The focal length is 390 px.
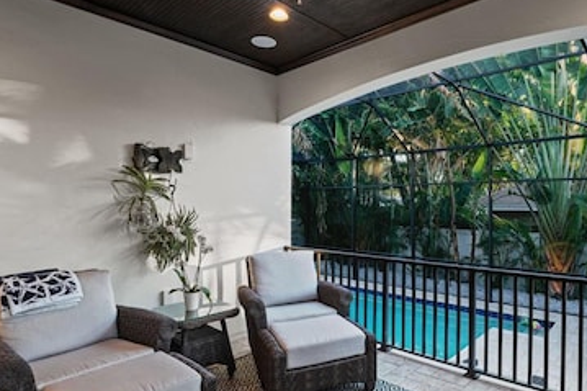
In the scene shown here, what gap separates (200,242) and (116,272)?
2.41ft

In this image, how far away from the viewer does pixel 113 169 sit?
3.62m

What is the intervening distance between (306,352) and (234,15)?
2.85 m

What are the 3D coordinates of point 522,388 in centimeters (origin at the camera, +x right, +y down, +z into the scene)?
(179, 150, 272)

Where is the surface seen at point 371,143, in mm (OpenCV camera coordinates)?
(1447, -917, 6698)

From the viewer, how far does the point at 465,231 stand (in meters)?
5.95

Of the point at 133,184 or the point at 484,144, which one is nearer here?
the point at 133,184

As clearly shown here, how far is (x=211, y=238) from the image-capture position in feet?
13.6

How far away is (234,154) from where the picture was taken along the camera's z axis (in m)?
4.39

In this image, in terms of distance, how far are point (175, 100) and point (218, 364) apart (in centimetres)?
246

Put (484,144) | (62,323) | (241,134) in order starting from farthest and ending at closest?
(484,144), (241,134), (62,323)

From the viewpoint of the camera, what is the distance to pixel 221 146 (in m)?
4.29

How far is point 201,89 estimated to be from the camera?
417cm

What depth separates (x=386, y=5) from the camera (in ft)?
10.2

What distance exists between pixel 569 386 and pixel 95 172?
465cm

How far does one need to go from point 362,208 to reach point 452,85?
110 inches

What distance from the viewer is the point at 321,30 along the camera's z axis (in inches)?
143

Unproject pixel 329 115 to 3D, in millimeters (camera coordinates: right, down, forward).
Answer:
(737, -1459, 7102)

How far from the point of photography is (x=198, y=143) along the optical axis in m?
4.13

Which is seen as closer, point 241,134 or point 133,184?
point 133,184

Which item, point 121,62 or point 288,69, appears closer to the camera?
point 121,62

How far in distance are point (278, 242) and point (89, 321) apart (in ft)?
7.49

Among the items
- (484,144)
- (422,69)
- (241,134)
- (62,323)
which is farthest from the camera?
(484,144)
